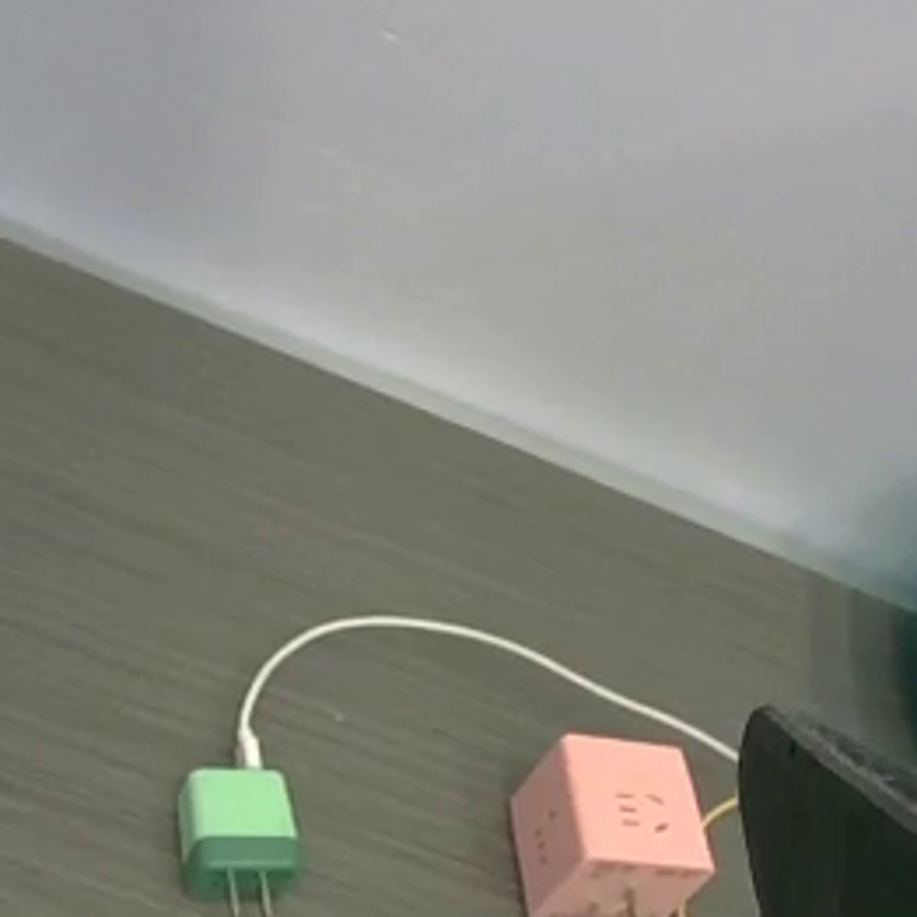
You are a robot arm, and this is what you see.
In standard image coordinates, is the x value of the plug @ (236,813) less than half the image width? Yes.
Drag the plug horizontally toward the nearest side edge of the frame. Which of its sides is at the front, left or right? Left.
